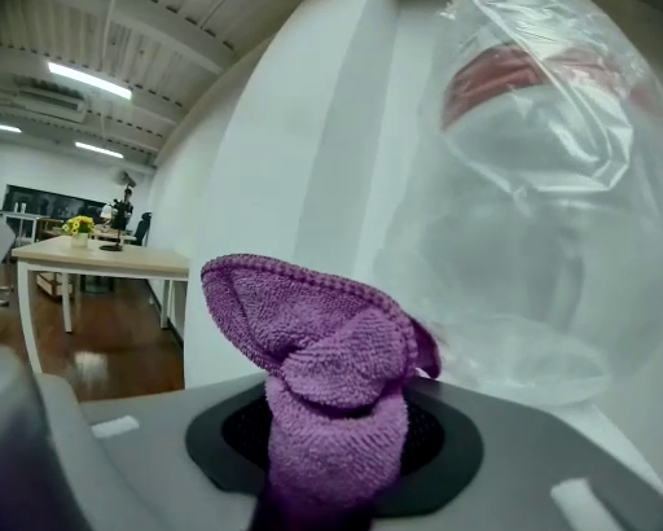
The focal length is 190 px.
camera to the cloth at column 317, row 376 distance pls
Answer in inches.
2.3 inches.
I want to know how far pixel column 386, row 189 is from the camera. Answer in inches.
19.8 inches.
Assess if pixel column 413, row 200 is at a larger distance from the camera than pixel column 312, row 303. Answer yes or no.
Yes.
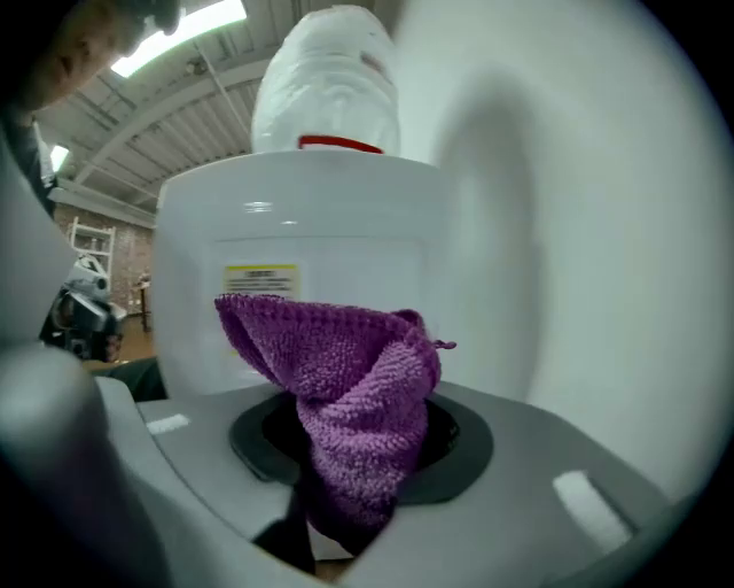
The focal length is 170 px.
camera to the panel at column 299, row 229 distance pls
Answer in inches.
5.1 inches.
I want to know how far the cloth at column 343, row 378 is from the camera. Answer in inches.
2.4 inches.
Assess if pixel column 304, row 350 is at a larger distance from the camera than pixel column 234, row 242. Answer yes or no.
No.
